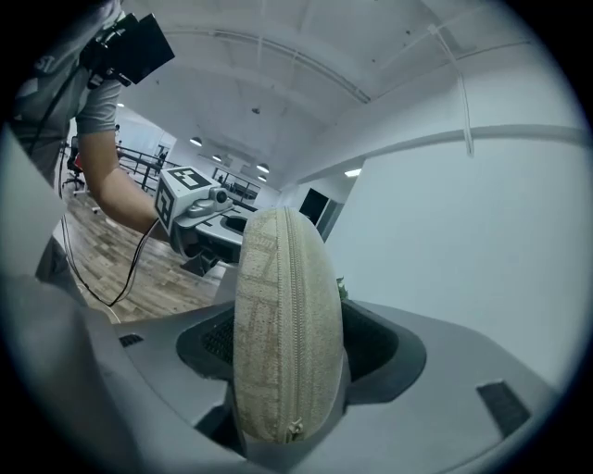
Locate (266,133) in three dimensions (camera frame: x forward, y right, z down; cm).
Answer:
(469.2, -118.6, -394.3)

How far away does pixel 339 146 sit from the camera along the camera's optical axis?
2.21m

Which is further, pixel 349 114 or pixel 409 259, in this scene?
pixel 349 114

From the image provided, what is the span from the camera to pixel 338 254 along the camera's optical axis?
1330 millimetres

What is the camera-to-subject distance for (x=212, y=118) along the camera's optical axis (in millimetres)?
4316

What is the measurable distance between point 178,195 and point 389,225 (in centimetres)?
112.4

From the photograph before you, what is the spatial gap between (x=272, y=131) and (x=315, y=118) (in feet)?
6.66

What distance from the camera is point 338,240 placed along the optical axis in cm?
140.9

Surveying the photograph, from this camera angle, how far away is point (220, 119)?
14.422 feet

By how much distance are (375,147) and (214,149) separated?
7.67 metres

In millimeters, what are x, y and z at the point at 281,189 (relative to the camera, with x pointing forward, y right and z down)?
(6701, -776, -2263)

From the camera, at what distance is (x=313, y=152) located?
3.87 m

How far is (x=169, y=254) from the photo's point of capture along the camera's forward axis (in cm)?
174.5

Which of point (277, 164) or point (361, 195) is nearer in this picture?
point (361, 195)

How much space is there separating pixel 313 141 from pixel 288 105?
1.52 metres

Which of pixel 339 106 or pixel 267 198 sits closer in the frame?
pixel 339 106

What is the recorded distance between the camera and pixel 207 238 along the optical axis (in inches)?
6.37
